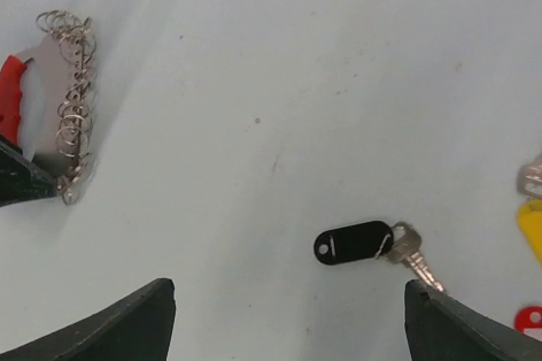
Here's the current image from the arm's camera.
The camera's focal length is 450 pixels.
Consider two statements: the black key near (369,240) is to the right of the red key near (536,322), and the black key near (369,240) is to the left of the red key near (536,322). Which statement fails, the first claim or the second claim?
=> the first claim
Which way should I slide the picture under the crop box to centre the red key near (536,322), right or left?
=> left
